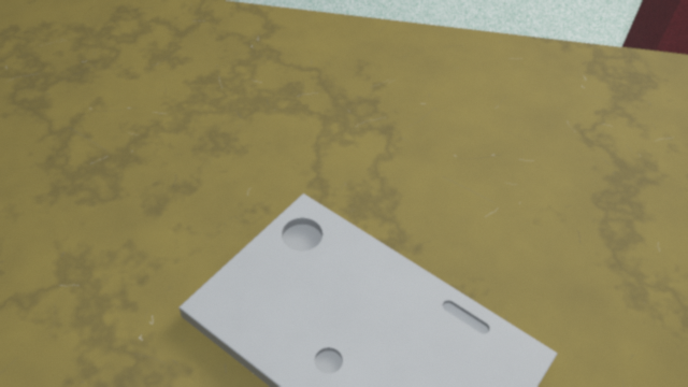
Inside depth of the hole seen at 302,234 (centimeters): 0.7
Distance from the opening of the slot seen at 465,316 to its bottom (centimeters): 0.3
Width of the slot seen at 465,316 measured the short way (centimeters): 0.8
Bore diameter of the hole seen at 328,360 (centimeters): 1.6
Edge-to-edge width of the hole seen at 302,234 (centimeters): 2.7
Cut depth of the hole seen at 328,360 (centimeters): 0.4
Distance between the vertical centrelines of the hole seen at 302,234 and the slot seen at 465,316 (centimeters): 11.5
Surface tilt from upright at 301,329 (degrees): 90
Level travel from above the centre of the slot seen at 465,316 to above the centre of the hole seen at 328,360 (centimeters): 8.6
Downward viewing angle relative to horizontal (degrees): 49
